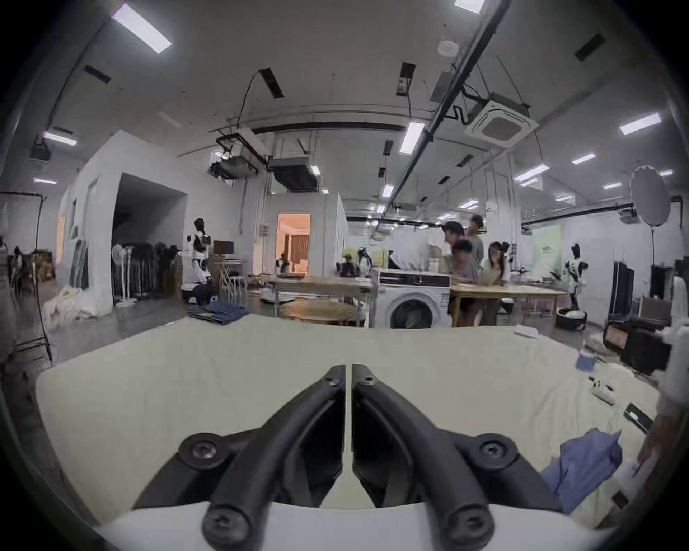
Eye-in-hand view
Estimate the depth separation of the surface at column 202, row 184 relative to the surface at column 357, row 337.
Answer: about 317 cm
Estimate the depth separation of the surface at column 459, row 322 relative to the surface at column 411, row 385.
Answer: about 159 cm
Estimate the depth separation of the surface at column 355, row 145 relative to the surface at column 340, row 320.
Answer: about 477 cm
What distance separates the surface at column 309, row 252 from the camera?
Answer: about 639 cm
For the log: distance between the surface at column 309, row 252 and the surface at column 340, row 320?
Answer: about 501 cm
